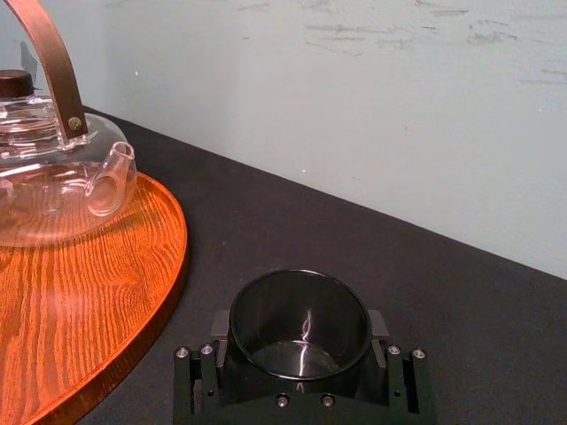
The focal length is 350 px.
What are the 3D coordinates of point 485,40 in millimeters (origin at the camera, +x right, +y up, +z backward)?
(150, 133, -258)

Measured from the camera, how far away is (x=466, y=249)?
0.309 meters

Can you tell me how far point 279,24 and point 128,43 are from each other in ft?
0.851

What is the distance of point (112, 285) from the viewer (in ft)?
0.803

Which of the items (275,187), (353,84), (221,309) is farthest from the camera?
(275,187)

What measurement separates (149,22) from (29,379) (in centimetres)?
42.9

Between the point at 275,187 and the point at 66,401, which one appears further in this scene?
the point at 275,187

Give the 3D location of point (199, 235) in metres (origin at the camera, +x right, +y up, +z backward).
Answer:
(-0.075, -0.015, -0.307)

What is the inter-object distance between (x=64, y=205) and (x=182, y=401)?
0.190 m

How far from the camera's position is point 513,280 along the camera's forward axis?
276mm

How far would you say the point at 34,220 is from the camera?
25.3 cm

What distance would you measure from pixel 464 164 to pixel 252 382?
25.7 cm

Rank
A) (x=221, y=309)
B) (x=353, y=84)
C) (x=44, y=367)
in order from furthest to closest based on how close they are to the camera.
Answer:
(x=353, y=84) > (x=221, y=309) > (x=44, y=367)

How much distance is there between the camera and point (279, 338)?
0.655 feet

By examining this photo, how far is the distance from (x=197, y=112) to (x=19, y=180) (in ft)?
0.845

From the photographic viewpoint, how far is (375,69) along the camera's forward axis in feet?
1.023

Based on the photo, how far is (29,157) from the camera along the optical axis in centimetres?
24.4

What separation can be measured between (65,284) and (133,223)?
80 mm

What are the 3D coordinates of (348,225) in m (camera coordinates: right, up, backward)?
(0.060, -0.007, -0.331)

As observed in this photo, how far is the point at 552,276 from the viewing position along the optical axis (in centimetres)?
28.3

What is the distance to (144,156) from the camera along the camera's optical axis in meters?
0.445

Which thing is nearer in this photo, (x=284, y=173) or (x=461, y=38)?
(x=461, y=38)

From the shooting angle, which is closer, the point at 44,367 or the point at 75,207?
the point at 44,367
